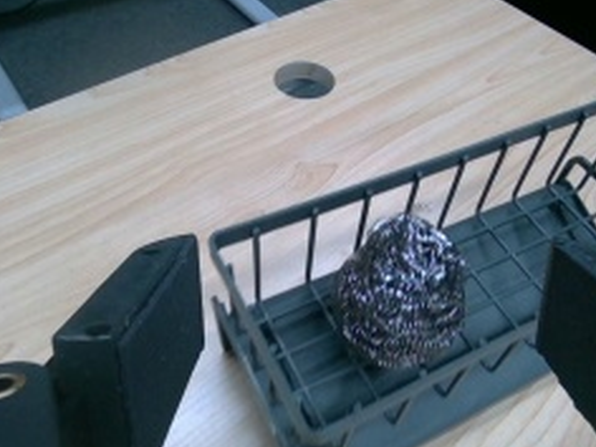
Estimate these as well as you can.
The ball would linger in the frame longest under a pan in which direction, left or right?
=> Right.
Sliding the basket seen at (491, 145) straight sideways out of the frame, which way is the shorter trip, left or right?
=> Right.
